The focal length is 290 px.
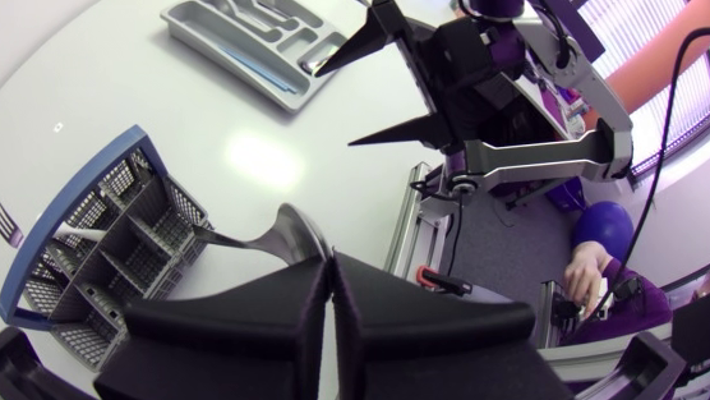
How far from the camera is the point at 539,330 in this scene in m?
0.524

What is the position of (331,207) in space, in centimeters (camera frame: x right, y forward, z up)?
(-3.8, 46.9, -1.3)

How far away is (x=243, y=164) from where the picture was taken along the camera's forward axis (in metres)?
0.424

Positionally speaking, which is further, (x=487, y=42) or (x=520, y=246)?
(x=520, y=246)

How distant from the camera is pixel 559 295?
0.541m

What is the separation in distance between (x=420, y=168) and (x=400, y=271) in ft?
0.681

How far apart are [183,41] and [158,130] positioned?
0.218 meters

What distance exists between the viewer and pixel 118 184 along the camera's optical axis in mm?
284

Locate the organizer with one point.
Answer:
(252, 26)

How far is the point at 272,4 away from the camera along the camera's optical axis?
57.7 cm

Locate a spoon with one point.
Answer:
(290,234)

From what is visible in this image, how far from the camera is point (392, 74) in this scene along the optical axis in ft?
2.226

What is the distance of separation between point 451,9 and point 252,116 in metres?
1.248

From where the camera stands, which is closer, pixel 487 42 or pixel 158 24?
pixel 487 42

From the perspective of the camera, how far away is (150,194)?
25.7 centimetres

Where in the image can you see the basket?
(70, 188)

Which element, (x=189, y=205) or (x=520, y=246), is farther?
(x=520, y=246)

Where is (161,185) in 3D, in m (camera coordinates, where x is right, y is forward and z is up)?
(-0.215, 0.272, 0.013)

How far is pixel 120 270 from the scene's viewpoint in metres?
0.211

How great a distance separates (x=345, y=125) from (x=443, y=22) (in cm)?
86.5
